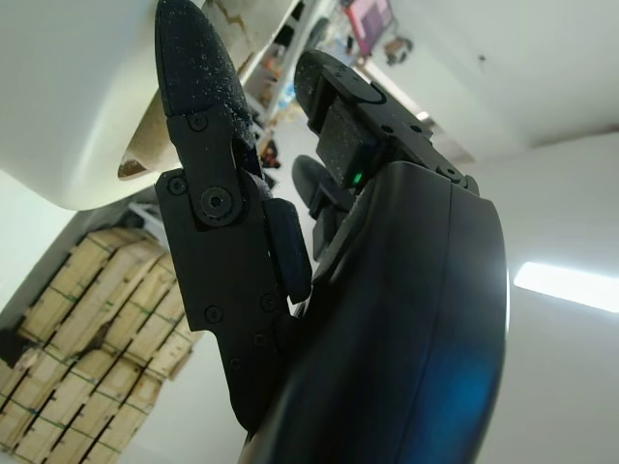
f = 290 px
Work out whether the spot at x=229, y=185 or the spot at x=30, y=368 is the more distant one. Reply in plain English.

The spot at x=30, y=368 lies farther out.

How far is the spot at x=19, y=353 from where the picture was taken? Reply in plain English.

Estimated at 2.40 metres.

The spot at x=232, y=322 is it farther from camera than the spot at x=44, y=364?

No.

Is the spot at x=138, y=403 more than 5 metres from where the picture was taken?

No.

